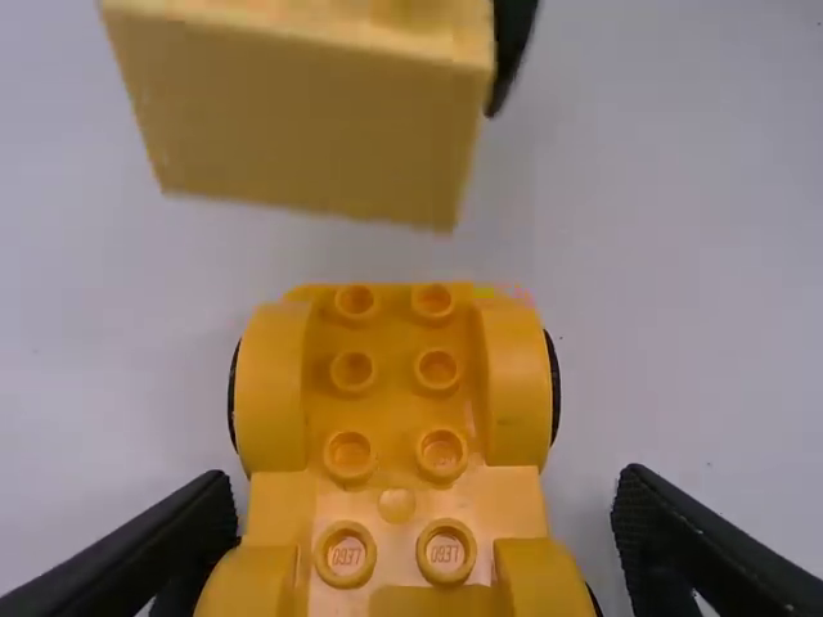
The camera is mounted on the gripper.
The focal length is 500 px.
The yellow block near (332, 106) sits 7.5cm from the gripper's fingertips.
